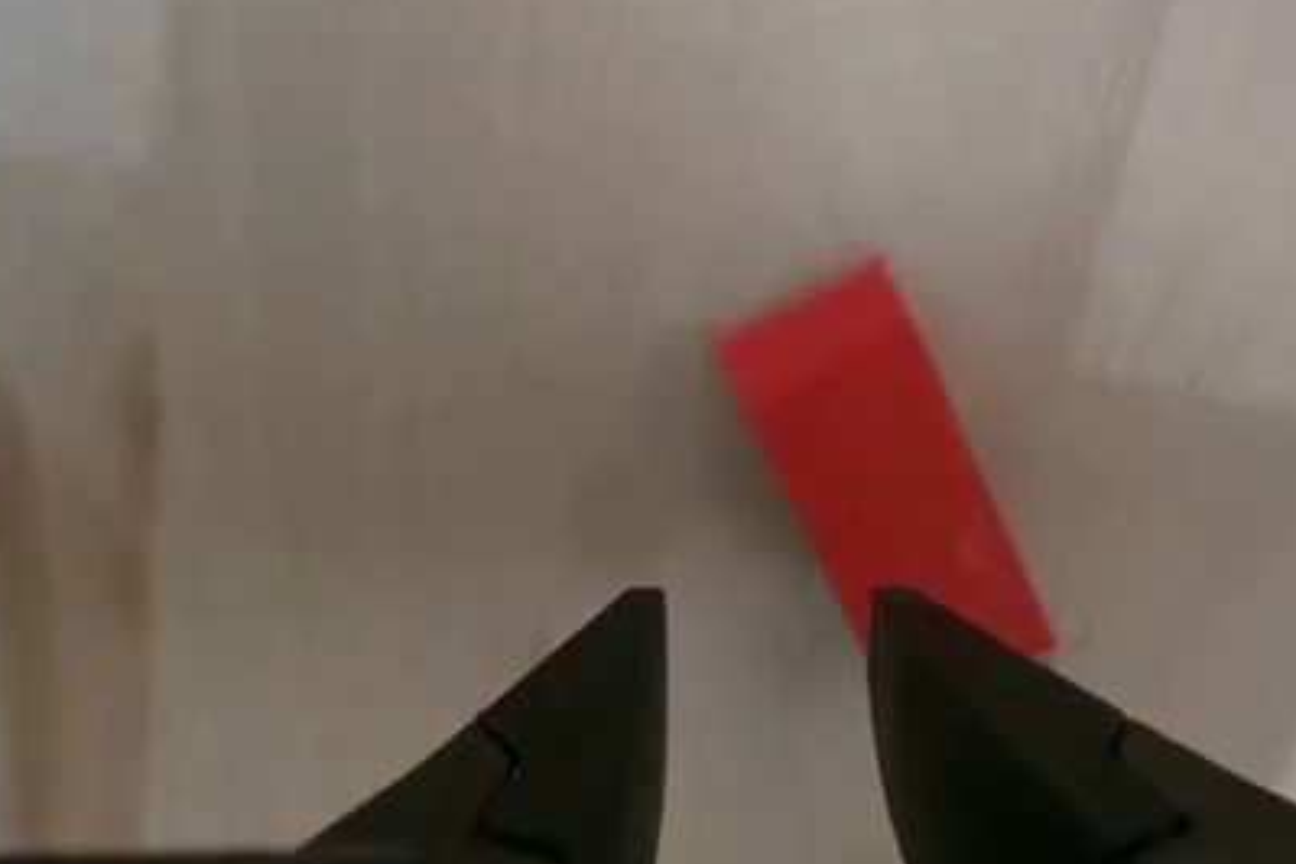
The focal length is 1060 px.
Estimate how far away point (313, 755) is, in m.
0.125
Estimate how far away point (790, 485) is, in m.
0.109
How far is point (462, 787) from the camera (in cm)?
6.5
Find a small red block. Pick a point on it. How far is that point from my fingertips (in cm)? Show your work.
Where the fingertips would meet: pixel (783, 635), depth: about 10.9 cm
Small red block: pixel (885, 459), depth: about 10.8 cm
Forward = object depth - fingertip depth = 10.8 - 10.9 = -0.1 cm
Right of the fingertips: about 1.0 cm
Down from the fingertips: about -1.8 cm
Distance = sqrt(forward^2 + right^2 + down^2) = sqrt((-0.1)^2 + 1.0^2 + (-1.8)^2) = 2.1 cm
